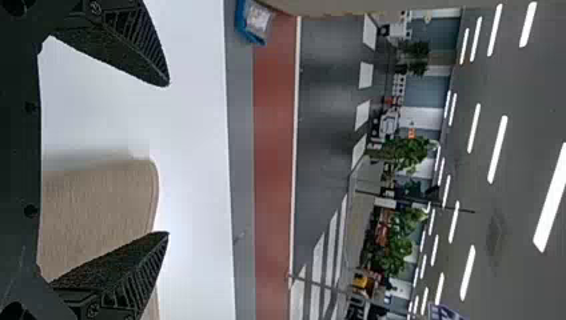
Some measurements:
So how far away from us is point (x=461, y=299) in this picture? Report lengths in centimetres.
627.5 cm.
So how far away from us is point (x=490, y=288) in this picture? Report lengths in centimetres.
468.4 cm.
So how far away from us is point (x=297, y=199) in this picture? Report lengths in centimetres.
352.1 cm.
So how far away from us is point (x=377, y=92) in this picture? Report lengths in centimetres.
918.1 cm.
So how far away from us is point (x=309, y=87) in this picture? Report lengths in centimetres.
339.7 cm.
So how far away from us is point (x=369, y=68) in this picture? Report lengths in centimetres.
717.2 cm.
